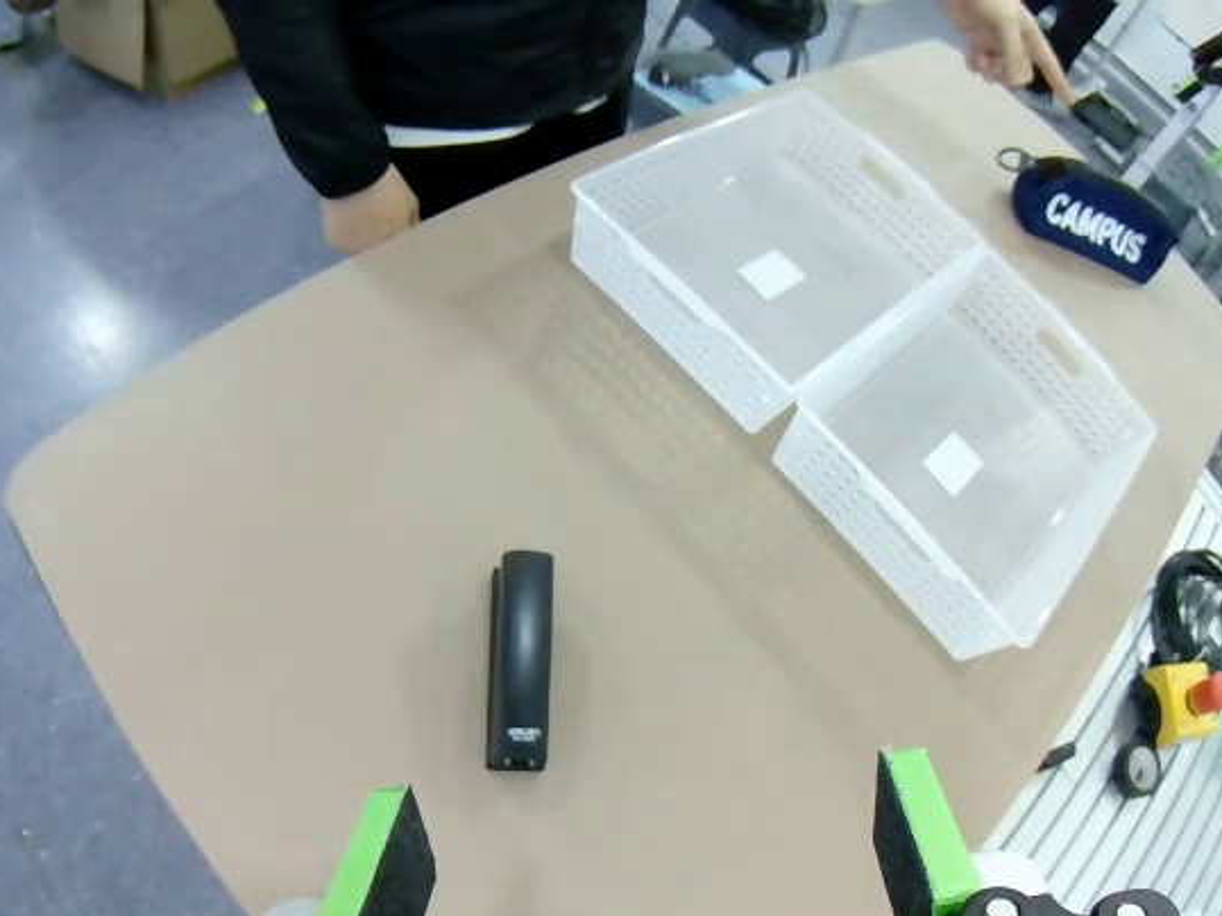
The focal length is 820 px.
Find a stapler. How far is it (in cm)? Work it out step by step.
Location: (520, 665)
Opposite edges: (516, 769), (523, 551)
Apparent size = sqrt((523 - 516)^2 + (769 - 551)^2) = 218 px
Physical size ≈ 11.5 cm
Depth = focal length * physical size / apparent size = 820 * 11.5 / 218 = 43.3 cm
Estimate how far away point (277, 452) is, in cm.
49.7
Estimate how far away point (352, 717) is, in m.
0.443
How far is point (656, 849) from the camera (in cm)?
44.3
